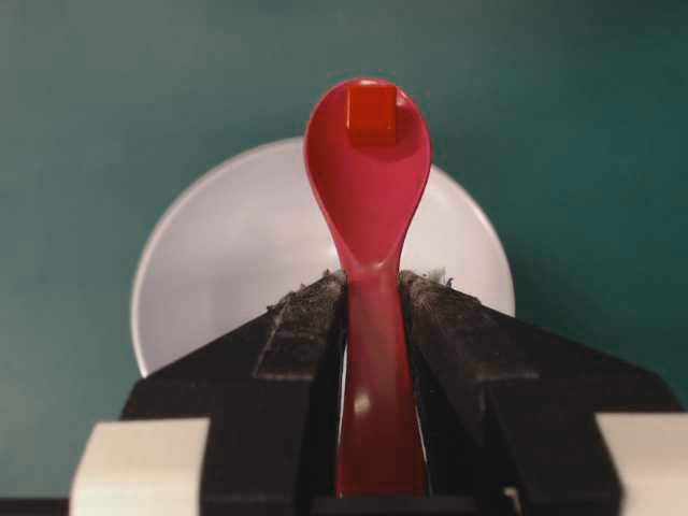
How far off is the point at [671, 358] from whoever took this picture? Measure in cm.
33.6 centimetres
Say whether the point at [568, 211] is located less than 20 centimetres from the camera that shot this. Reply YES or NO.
NO
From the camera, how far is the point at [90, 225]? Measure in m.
0.380 metres
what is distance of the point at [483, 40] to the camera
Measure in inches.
17.2 inches
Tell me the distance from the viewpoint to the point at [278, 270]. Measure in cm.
34.4 centimetres
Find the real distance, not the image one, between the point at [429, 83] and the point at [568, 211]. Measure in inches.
4.5 inches
